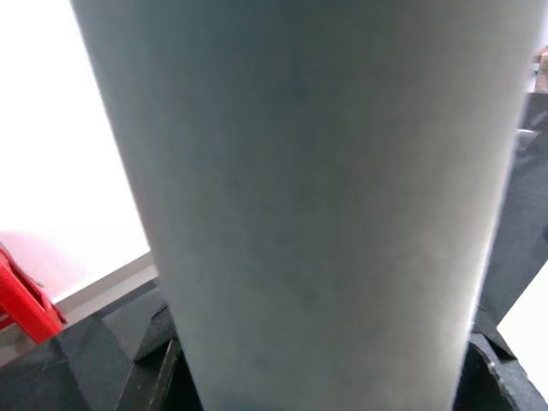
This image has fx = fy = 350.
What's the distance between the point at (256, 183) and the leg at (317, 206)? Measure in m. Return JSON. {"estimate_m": 0.008}
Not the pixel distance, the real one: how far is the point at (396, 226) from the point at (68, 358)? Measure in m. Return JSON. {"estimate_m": 0.274}
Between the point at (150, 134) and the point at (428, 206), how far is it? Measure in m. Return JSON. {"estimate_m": 0.034}
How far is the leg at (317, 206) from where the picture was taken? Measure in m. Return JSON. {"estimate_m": 0.041}
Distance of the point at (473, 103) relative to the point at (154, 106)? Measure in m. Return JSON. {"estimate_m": 0.035}
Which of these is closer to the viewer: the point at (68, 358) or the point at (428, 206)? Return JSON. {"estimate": "point at (428, 206)"}
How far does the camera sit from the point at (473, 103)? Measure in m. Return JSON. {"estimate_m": 0.037}
